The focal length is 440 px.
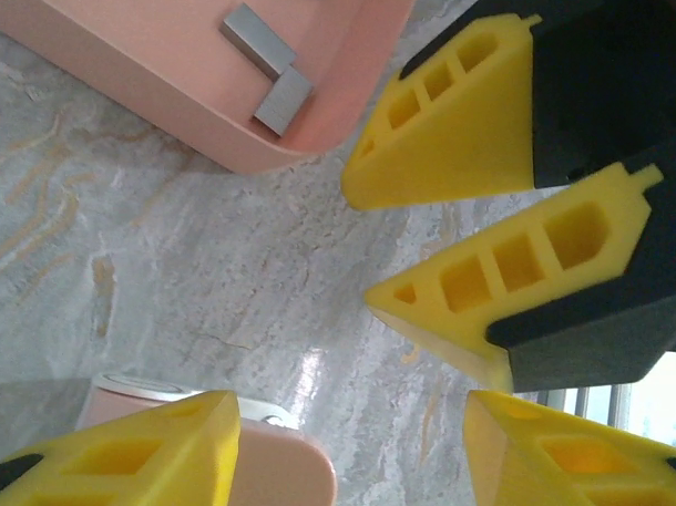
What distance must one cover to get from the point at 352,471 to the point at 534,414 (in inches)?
4.05

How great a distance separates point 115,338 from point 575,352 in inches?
4.78

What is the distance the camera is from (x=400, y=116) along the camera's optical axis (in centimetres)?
12.4

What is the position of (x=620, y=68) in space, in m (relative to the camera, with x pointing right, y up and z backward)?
(0.068, 0.044, -0.102)

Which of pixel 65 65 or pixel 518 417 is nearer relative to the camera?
pixel 518 417

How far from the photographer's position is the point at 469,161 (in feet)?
0.409

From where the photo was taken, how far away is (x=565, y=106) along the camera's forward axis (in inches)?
4.45

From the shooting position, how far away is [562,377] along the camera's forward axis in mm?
94

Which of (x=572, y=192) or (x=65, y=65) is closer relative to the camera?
(x=572, y=192)

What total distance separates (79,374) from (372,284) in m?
0.104

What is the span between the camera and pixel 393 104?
122 mm

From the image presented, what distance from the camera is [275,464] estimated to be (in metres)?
0.102

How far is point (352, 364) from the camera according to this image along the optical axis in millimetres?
166

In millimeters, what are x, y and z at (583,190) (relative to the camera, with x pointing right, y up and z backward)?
(44, 11, -77)

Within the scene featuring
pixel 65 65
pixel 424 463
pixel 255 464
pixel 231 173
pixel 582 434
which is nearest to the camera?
pixel 582 434

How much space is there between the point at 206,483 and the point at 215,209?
0.307 feet

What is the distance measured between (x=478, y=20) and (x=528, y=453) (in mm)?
102

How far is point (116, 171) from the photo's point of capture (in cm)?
13.6

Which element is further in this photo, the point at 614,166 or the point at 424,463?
the point at 424,463

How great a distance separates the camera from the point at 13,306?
0.391 ft

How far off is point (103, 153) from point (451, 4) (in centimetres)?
18.2

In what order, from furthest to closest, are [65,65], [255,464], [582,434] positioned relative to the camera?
[65,65]
[255,464]
[582,434]

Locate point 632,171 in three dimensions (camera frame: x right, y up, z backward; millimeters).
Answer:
(51, 14, -73)
